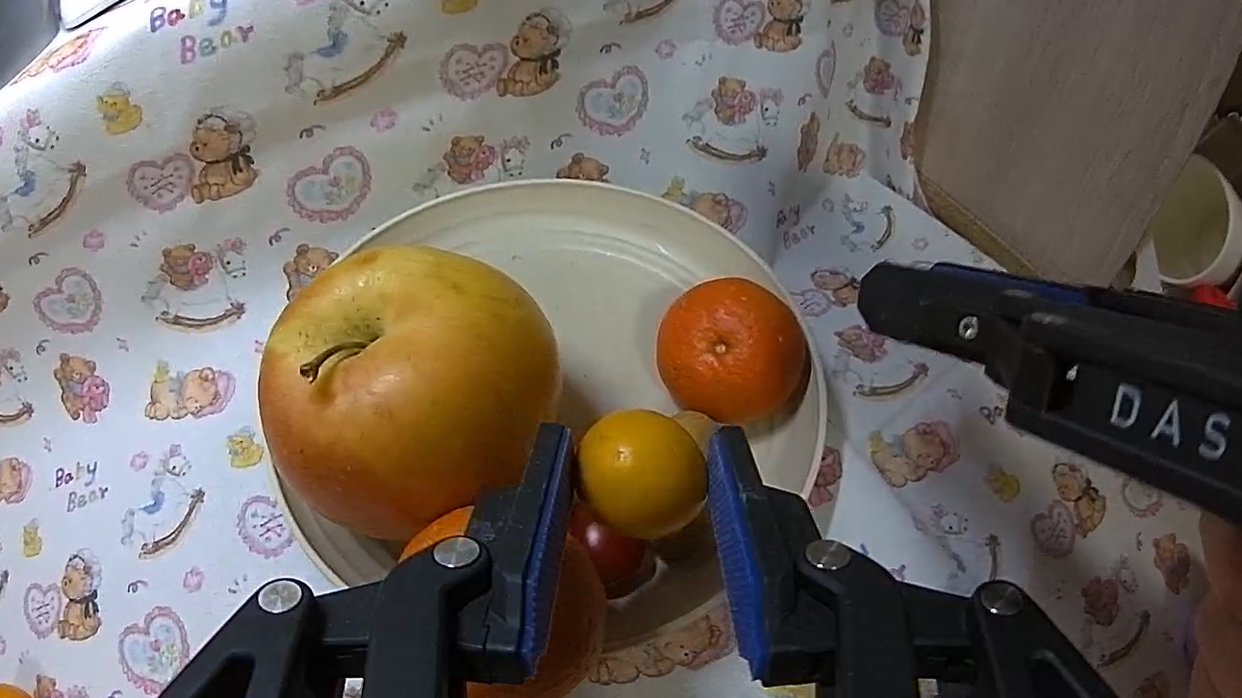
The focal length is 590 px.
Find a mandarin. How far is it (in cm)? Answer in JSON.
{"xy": [730, 343], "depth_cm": 18.7}
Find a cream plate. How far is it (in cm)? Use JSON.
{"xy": [601, 257], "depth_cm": 25.4}
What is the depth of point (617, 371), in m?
0.219
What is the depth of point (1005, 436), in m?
0.221
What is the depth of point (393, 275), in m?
0.148
